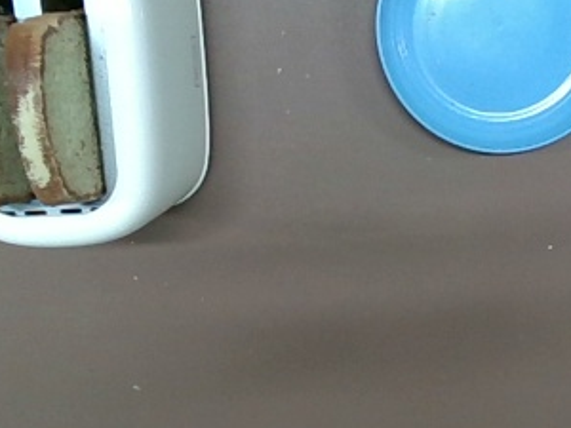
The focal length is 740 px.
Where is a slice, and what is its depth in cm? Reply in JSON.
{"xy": [46, 46], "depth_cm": 38.2}
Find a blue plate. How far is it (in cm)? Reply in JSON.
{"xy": [503, 0], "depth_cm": 58.0}
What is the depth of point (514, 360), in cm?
64.9
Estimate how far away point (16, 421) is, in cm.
65.1
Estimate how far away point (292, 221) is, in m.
0.62
